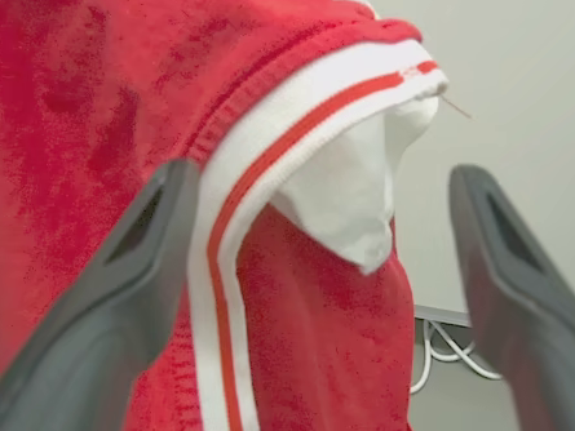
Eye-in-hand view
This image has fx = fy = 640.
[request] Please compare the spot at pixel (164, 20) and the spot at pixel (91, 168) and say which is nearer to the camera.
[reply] The spot at pixel (164, 20).
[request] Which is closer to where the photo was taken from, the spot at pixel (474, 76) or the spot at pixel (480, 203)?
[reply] The spot at pixel (480, 203).
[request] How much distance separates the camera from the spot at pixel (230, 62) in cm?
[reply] 12.1 centimeters.
